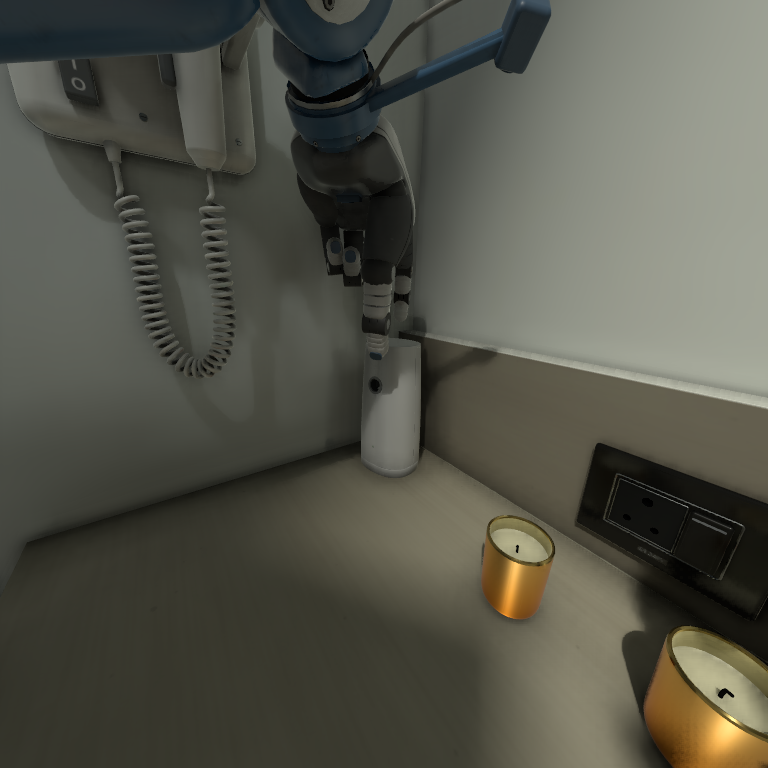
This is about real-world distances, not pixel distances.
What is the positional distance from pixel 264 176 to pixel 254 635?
0.433 m

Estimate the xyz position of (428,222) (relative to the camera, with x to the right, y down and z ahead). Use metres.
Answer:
(0.066, -0.239, 0.455)

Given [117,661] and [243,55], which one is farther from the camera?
[243,55]

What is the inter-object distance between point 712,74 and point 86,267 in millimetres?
519

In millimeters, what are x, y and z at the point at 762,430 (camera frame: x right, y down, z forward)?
(252, 31, 204)

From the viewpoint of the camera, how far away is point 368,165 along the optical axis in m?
0.228

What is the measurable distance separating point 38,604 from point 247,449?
20.9 centimetres

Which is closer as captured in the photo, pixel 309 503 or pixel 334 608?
pixel 334 608

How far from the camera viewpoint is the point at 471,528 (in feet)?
1.098

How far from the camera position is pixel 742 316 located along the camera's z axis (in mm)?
223

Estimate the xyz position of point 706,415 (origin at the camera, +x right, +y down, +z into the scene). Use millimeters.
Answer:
(236, 23, 225)

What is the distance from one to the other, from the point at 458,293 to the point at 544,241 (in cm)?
12.6

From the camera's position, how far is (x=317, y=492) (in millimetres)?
387

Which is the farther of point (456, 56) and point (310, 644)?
point (310, 644)

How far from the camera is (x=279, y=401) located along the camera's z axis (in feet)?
1.373

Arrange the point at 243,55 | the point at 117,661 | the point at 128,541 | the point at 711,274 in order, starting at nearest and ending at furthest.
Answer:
the point at 117,661
the point at 711,274
the point at 243,55
the point at 128,541

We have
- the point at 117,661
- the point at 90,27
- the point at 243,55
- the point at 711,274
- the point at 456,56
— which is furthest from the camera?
the point at 243,55

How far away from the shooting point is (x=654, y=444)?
25.2cm

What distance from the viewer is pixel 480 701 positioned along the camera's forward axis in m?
0.195

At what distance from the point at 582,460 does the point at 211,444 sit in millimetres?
417

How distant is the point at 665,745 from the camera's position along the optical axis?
6.66 inches

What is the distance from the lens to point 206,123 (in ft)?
0.773

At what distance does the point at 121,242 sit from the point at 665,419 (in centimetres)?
49.9
